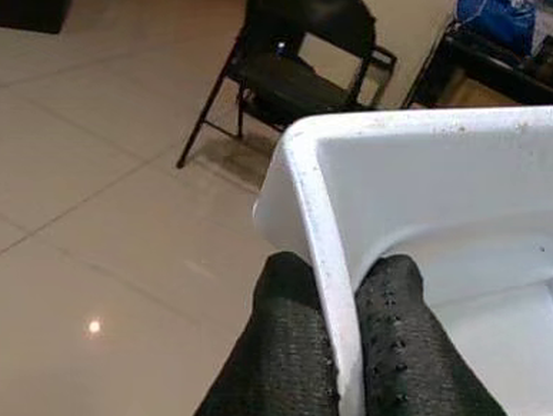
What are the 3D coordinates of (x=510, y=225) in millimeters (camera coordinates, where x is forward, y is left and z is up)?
(123, -50, -4)

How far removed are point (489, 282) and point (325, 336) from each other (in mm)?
76

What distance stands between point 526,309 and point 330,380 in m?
0.087

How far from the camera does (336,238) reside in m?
0.080

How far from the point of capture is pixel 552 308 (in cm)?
13.4

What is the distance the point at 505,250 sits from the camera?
12.9cm

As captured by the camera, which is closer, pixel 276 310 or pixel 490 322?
pixel 276 310

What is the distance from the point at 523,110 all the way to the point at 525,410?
6.5cm

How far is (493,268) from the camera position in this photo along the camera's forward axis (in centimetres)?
13.0

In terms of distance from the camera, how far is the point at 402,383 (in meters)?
0.062

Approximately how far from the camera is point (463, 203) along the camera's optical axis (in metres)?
0.112

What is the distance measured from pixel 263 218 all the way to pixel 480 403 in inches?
1.80

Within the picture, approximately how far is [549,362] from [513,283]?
19 mm

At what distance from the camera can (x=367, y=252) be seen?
106 millimetres

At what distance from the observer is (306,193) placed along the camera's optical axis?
8.3 cm

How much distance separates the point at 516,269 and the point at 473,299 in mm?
12

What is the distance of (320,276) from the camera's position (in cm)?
7.6

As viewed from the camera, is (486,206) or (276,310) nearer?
(276,310)

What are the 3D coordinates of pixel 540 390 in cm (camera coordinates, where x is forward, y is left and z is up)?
(12.6, -5.9, -4.1)

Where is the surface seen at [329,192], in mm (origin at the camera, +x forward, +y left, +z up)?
(96, -9, 2)
